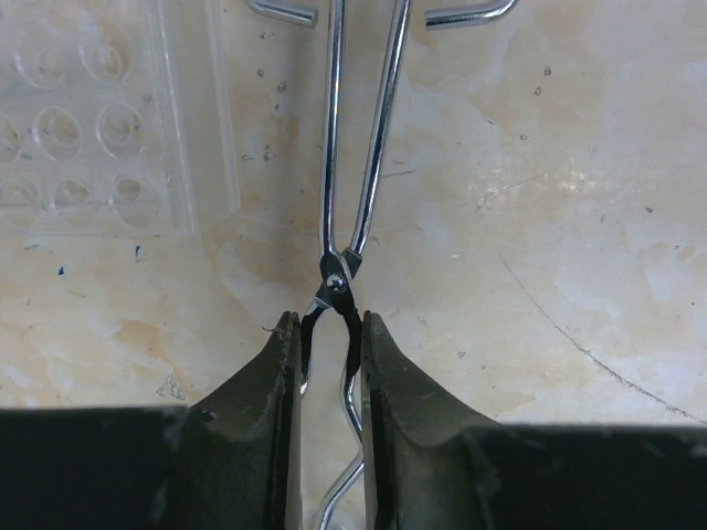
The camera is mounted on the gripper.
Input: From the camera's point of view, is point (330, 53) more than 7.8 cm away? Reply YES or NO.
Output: YES
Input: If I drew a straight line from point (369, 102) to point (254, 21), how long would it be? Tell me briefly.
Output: Somewhere around 4.1 cm.
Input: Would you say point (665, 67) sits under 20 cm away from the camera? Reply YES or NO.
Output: YES
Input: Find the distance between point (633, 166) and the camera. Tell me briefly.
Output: That's 13.8 cm.
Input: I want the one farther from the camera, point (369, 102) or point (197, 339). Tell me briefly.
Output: I think point (197, 339).
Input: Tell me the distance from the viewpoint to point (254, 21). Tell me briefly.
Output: 13.8 cm, roughly.
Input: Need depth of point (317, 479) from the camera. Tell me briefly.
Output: Roughly 19.2 cm from the viewpoint.
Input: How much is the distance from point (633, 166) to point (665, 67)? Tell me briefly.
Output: approx 2.6 cm
